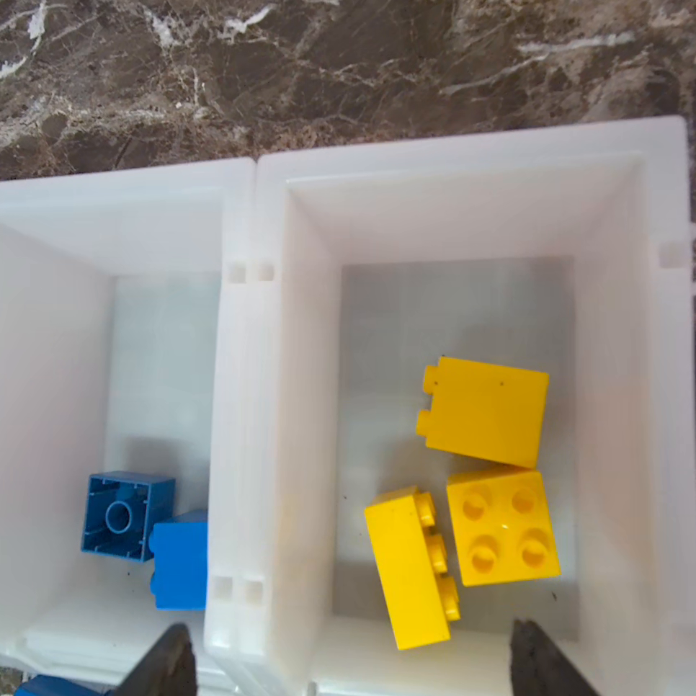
With the least rotation, the arm should get the blue lego seen at 130,497 off the edge of the image. Should the camera yaw left or right?
=> Right
The arm nudges the yellow brick seen at 408,548 directly toward the blue lego seen at 130,497. In which image direction does the yellow brick seen at 408,548 move, left or right?
=> Left
